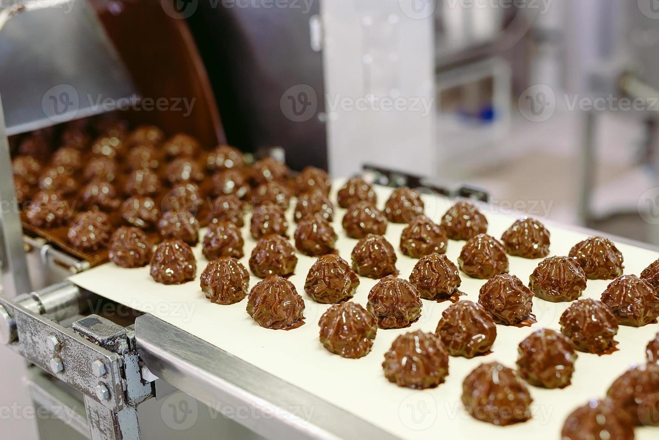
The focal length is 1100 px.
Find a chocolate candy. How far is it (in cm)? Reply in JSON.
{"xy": [496, 395], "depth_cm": 52.8}
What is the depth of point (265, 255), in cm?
70.0
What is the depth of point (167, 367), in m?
0.605
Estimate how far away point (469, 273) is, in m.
0.683
